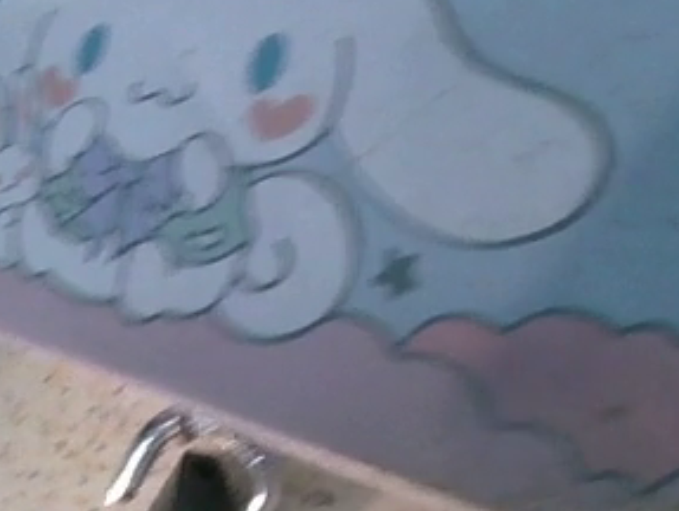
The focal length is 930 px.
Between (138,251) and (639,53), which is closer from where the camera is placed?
(639,53)

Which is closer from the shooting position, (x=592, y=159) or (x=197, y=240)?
(x=592, y=159)

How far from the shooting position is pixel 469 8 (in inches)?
4.36

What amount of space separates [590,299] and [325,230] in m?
0.032

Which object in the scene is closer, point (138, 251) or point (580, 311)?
point (580, 311)

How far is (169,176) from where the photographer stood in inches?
4.96

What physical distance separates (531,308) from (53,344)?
6.6cm

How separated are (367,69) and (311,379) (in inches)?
1.50

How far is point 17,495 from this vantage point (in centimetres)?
22.2

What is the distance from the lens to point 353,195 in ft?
0.362

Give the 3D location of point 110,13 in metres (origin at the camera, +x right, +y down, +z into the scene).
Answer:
(-0.035, -0.037, 0.142)

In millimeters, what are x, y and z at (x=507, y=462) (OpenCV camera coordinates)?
(17, 21, 93)

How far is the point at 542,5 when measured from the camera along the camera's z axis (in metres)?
0.107

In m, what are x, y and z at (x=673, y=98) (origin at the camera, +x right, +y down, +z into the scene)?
(0.034, -0.016, 0.098)

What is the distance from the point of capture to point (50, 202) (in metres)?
0.136

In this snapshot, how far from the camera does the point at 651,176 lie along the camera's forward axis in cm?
9.6

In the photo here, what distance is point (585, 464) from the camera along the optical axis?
0.296ft

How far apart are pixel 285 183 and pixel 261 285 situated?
0.043 ft

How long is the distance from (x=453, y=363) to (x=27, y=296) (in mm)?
66

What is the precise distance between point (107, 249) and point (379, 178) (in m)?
0.042

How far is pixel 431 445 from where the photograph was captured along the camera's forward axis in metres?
0.097
